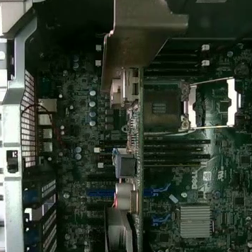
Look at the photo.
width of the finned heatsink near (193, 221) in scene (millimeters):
43
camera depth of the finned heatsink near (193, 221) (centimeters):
39
